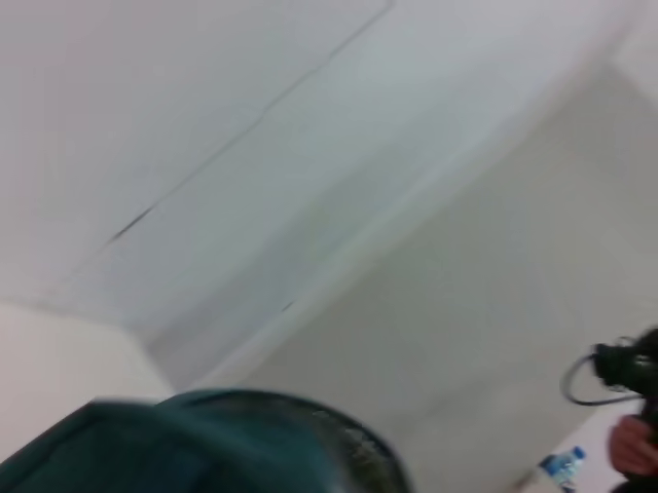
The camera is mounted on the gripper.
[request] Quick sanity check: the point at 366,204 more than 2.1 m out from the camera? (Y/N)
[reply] N
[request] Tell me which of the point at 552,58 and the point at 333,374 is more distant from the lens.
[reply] the point at 333,374
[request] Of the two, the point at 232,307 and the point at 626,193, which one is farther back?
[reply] the point at 626,193
